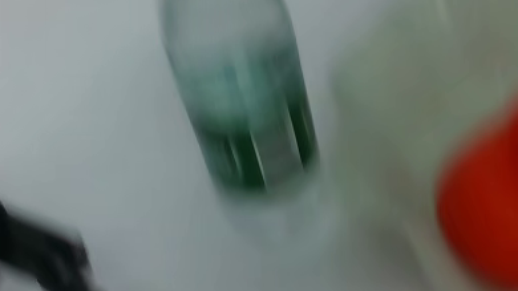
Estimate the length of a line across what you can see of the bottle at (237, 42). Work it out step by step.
Real span: about 5.7 cm
Endpoints: (169, 58), (292, 30)
Span in the image = sqrt((292 - 169)^2 + (58 - 30)^2) = 126 px
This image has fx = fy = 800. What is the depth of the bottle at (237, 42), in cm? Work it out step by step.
Depth = focal length * real span / span in the image = 800 * 5.7 / 126 = 36.2 cm
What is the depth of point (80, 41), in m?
0.596
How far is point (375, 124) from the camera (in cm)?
42.0
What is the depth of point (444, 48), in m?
0.449
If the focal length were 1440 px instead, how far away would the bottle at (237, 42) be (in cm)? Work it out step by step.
Depth = focal length * real span / span in the image = 1440 * 5.7 / 126 = 65.1 cm
